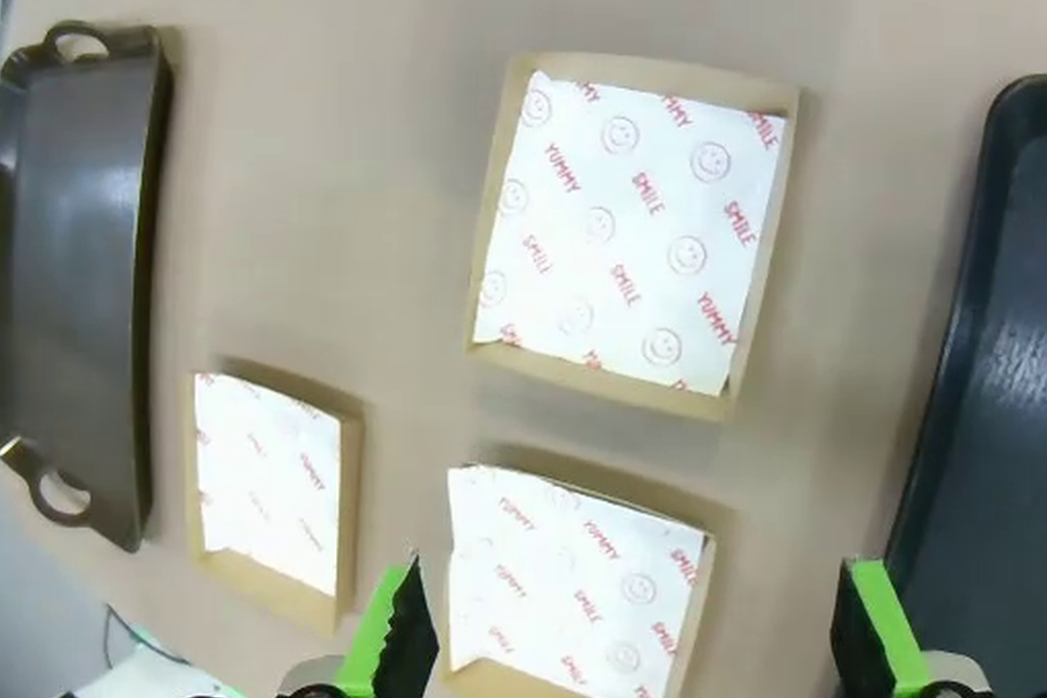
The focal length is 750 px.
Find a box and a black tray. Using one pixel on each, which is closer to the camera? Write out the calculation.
Box: pixel (764, 101), depth ≈ 30.3 cm
Black tray: pixel (79, 122), depth ≈ 45.2 cm
Depths: 30.3 < 45.2
Answer: box
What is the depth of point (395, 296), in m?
0.382
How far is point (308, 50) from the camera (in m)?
0.376
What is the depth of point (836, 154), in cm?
30.2
